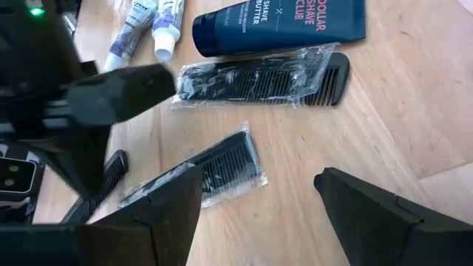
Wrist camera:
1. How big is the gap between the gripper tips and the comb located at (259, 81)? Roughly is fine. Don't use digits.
Sixty-five millimetres
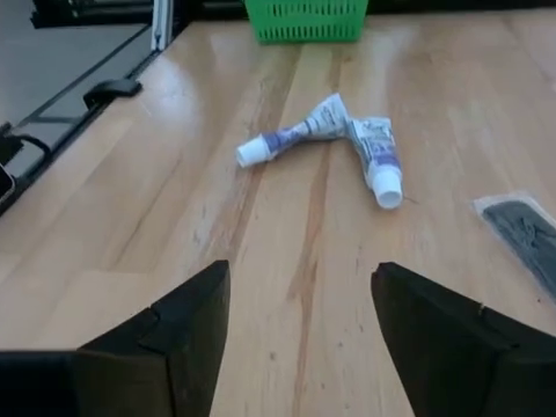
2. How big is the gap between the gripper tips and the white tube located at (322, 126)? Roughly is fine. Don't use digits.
One hundred ninety-eight millimetres
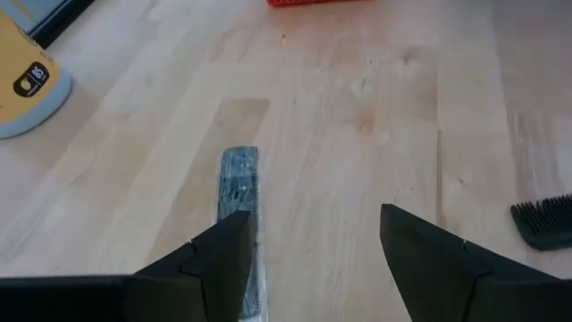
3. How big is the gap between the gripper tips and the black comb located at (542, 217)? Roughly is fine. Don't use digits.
One hundred fifty-four millimetres
